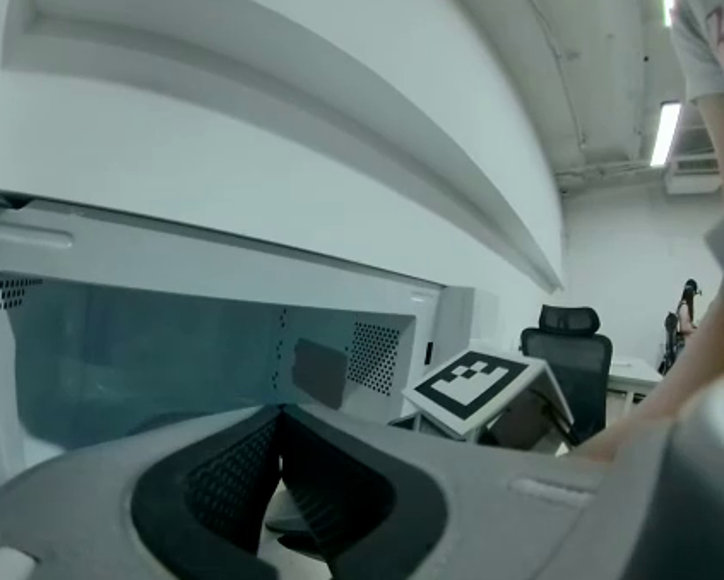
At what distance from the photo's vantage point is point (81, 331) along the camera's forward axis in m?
0.194

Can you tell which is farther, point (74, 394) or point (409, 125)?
point (409, 125)

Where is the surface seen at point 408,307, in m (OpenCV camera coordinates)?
(0.040, 0.015, 0.232)

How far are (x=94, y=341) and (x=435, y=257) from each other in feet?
3.262

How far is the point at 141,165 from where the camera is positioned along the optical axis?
30.0cm

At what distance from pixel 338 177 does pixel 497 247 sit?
1.267 metres

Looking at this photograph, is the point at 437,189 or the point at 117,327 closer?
the point at 117,327

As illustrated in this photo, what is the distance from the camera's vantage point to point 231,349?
368 mm

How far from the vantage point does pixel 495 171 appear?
103.5 cm

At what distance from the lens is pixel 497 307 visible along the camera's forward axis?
31.1cm

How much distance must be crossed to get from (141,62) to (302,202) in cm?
45.2

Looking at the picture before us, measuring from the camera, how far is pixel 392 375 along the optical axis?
0.831 ft

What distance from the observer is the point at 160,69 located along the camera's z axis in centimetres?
29.4

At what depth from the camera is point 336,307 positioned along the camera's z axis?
17.1 centimetres

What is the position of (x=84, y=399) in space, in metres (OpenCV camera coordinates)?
(-0.331, 0.148, 0.189)

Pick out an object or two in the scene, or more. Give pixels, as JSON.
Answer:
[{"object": "office chair", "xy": [569, 344]}]

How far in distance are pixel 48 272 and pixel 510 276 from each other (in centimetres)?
209.0

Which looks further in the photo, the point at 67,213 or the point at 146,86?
the point at 146,86
